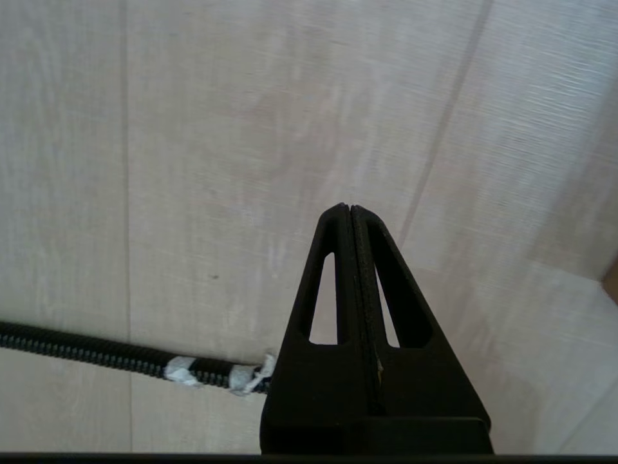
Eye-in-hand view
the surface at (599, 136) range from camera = 22.3cm.
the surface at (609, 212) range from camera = 24.3cm.
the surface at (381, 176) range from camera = 24.5cm.
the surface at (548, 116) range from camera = 22.1cm.
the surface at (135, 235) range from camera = 27.9cm.
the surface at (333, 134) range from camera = 23.6cm.
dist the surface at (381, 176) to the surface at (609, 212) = 13.7cm.
